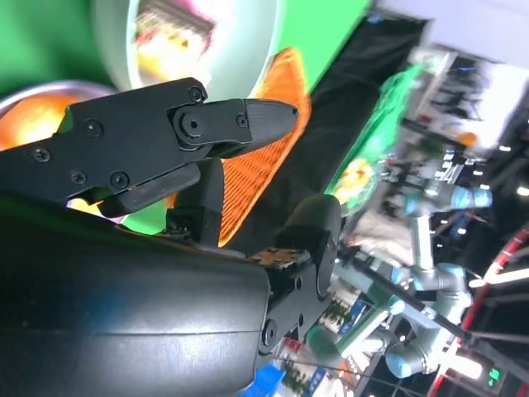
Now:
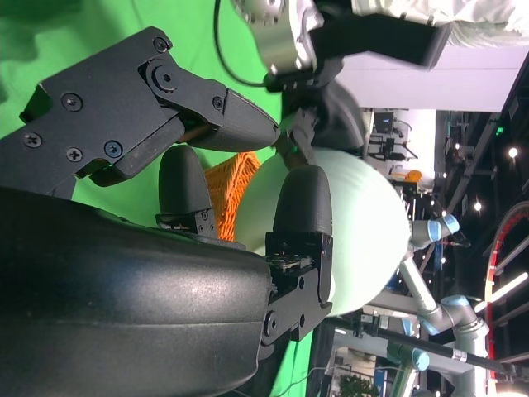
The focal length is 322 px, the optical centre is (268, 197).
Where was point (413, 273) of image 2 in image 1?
[423, 232]
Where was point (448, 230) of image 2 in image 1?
[474, 202]
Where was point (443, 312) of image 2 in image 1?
[436, 274]
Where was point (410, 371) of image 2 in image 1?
[382, 311]
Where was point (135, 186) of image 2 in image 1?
hidden
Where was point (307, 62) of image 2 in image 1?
out of view
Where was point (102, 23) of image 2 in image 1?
out of view
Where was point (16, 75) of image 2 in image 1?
out of view
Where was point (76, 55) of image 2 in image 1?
out of view
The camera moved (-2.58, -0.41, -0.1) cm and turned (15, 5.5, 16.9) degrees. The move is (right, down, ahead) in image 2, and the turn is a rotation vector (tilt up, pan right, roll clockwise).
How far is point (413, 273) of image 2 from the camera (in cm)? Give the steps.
Same point in image 1: (423, 232)
Lens distortion: small
Corrected for the turn = (423, 232) rotated by (-15, -5.5, -16.9) degrees = (408, 273)
Shift in x = 408 - 413 = -5 px, too small to triangulate
Estimated depth ≈ 137.4 cm
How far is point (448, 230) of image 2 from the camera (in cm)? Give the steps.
Same point in image 1: (474, 202)
Lens distortion: small
Corrected for the turn = (474, 202) rotated by (-15, -5.5, -16.9) degrees = (441, 230)
Shift in x = 441 - 448 = -7 px, too small to triangulate
Estimated depth ≈ 112.8 cm
